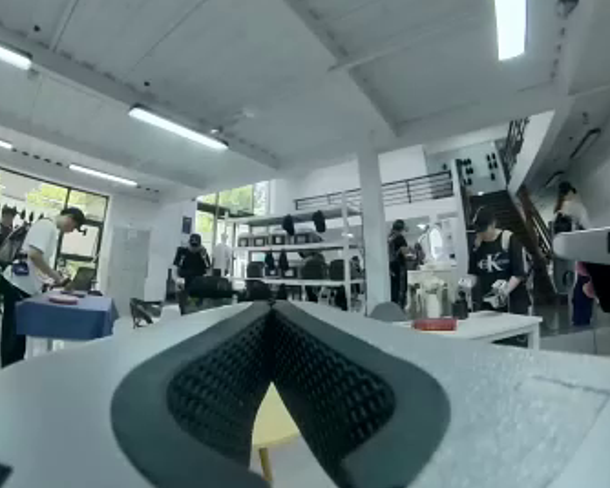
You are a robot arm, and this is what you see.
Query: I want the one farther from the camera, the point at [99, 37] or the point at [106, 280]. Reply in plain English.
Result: The point at [106, 280] is further away.
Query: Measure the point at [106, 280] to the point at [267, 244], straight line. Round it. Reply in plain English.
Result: About 3.9 meters, straight-line.
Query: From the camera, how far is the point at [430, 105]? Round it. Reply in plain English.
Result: Estimated at 2.9 meters.
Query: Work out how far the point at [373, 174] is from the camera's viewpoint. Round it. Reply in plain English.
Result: Approximately 3.5 meters.
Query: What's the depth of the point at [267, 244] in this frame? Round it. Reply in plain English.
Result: Somewhere near 4.0 meters.
